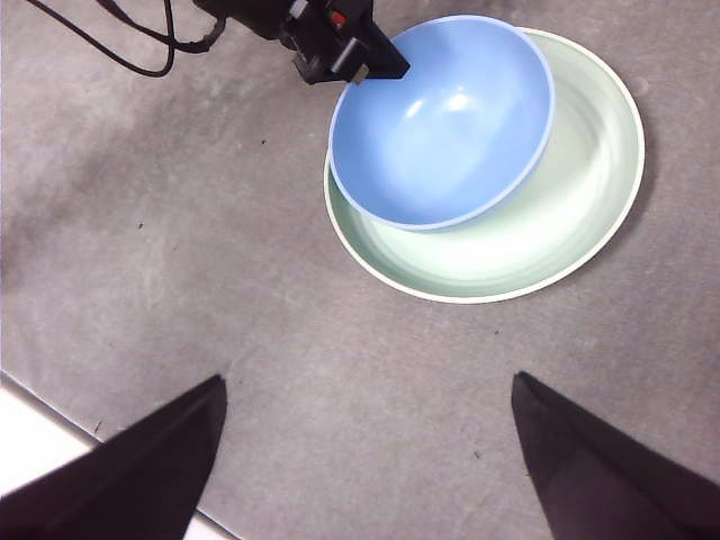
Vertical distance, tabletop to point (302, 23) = 11 centimetres
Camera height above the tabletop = 31 centimetres
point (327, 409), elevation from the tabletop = 0 centimetres
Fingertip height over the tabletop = 19 centimetres
